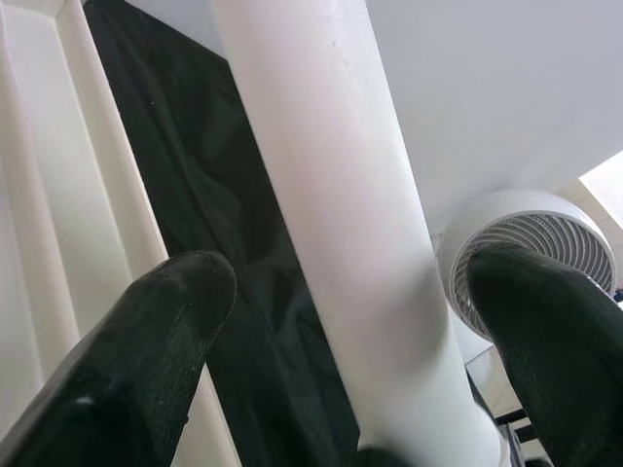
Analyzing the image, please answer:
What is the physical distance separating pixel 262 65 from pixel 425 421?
0.09m

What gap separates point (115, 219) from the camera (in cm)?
21.5

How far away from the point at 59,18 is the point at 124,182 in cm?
13.4

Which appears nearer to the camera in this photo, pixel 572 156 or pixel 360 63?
pixel 360 63

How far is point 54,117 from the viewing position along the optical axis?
0.23 m

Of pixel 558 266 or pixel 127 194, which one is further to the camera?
pixel 127 194

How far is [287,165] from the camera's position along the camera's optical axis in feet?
0.30

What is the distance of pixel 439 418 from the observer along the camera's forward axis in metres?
0.09

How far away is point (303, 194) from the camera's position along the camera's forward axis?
0.298 feet

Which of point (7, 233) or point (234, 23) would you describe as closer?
point (234, 23)

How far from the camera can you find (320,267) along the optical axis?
93 mm

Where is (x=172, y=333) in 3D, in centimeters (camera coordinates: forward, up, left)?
(6.7, -1.7, 2.5)

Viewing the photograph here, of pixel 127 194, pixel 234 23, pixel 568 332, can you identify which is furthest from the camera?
pixel 127 194

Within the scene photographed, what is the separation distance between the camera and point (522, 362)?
0.08 m

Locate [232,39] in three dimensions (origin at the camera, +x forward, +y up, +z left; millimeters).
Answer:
(90, 45, 20)

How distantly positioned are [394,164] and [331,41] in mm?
31

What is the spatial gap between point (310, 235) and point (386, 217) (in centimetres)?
1.8

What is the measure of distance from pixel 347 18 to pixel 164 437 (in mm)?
91

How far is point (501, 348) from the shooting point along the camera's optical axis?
0.09 m

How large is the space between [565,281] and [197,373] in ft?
0.24

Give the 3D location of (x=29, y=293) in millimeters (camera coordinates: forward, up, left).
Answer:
(165, -26, 122)

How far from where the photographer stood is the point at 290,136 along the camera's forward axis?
0.292 ft

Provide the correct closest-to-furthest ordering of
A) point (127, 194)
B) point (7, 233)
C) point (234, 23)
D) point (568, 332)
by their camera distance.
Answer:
point (568, 332)
point (234, 23)
point (7, 233)
point (127, 194)
